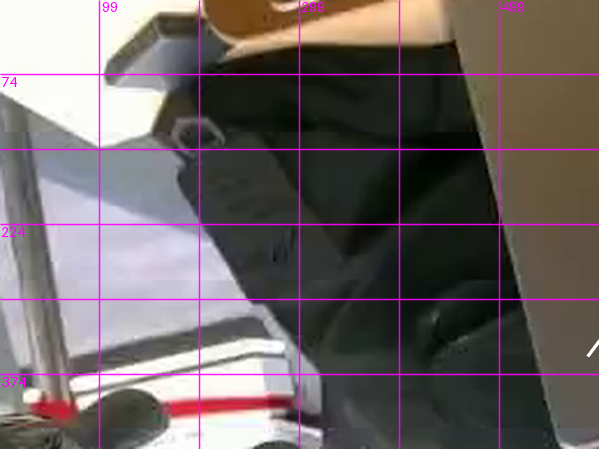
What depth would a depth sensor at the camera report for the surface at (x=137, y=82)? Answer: 579 millimeters
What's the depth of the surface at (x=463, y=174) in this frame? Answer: 656 millimeters
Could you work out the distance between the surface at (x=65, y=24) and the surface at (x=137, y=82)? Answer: 66 millimeters
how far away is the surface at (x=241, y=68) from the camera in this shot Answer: 600 millimeters
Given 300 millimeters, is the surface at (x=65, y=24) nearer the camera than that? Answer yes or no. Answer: no
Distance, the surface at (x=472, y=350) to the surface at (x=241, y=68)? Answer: 222 millimeters
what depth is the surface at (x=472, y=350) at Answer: 617 millimeters
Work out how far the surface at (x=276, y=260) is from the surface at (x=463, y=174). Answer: 137 millimeters
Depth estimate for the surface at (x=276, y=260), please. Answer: 622 millimeters
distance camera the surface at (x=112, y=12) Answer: 525 millimeters
